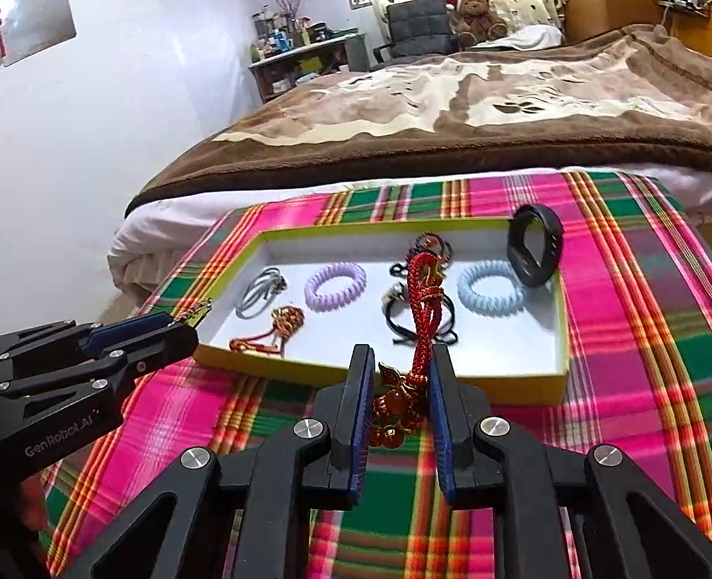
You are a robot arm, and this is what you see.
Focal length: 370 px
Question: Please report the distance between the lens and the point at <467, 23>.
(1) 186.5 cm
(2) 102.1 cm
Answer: (1)

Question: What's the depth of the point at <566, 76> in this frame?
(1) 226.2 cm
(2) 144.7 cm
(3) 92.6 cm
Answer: (3)

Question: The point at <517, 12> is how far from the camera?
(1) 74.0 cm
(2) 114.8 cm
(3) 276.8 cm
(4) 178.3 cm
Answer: (4)

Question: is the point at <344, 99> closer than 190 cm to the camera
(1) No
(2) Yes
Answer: (2)

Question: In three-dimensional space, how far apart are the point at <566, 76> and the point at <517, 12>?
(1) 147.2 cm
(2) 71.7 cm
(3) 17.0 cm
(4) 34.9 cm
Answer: (1)

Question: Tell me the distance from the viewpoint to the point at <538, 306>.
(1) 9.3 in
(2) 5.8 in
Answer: (1)

